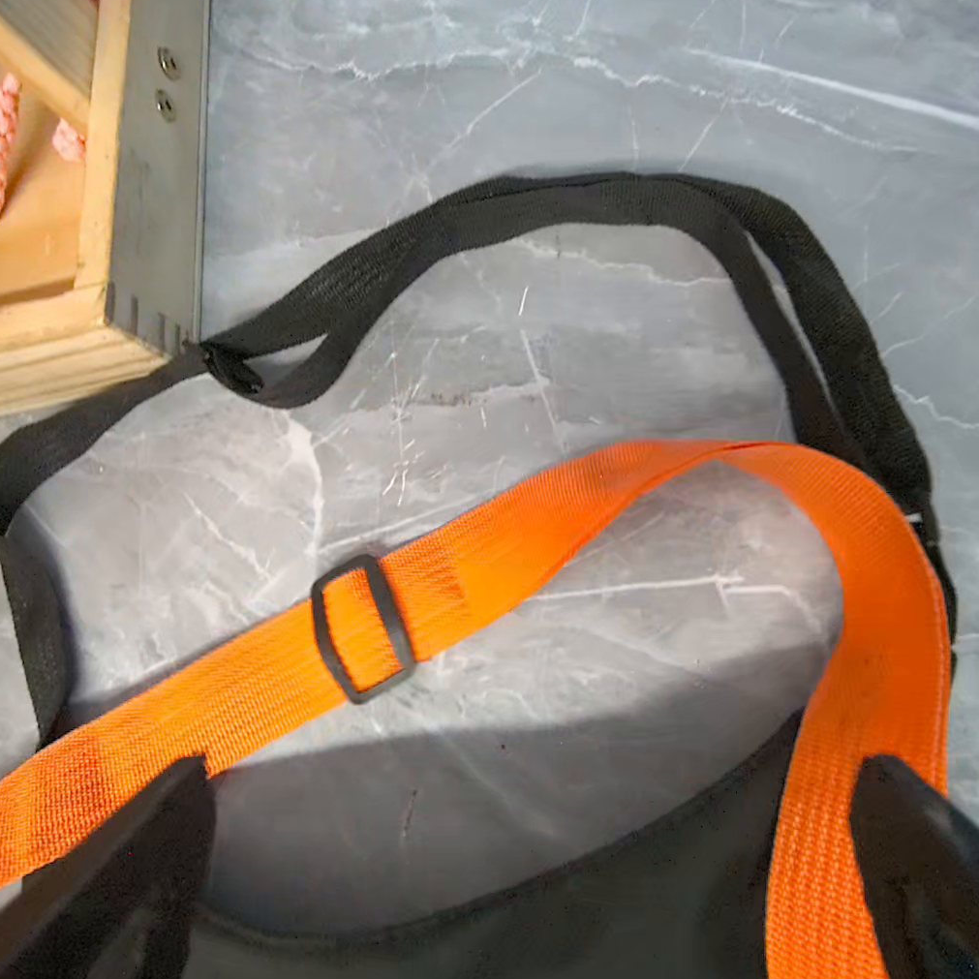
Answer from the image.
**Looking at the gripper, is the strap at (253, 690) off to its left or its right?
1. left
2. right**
1.

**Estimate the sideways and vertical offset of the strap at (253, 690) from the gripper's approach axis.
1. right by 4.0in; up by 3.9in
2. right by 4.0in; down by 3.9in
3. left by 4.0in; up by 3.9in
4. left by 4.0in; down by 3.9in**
4.

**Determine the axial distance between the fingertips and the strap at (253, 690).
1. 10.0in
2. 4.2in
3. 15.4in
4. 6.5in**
2.

